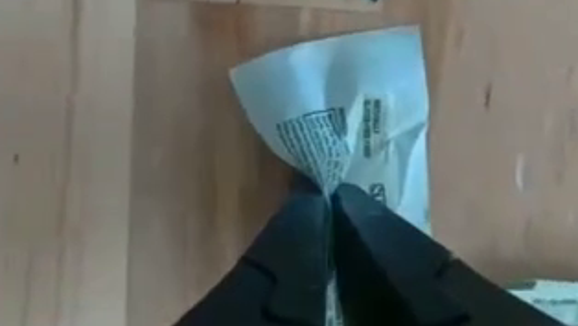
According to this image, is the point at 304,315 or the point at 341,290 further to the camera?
the point at 341,290

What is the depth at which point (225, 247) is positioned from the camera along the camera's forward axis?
11.6 centimetres

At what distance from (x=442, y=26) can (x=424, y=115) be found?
1.6cm

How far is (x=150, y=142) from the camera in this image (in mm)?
111

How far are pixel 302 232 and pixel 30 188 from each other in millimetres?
58

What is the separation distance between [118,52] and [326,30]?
0.125 ft

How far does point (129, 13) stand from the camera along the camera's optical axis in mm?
106

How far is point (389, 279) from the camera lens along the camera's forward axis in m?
0.07

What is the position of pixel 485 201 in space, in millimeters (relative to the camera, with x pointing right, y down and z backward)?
(37, 7, -114)

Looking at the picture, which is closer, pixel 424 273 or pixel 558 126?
pixel 424 273

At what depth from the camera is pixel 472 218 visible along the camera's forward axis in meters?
0.12

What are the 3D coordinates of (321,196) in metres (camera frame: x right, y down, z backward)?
(0.005, 0.005, -0.103)

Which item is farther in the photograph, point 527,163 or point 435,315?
point 527,163

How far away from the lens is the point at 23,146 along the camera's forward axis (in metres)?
0.11

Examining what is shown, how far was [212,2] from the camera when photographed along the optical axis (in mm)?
105

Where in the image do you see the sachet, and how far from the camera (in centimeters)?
(313, 161), 10.9 centimeters

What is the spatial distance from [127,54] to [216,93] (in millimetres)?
18

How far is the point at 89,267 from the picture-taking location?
0.12 metres
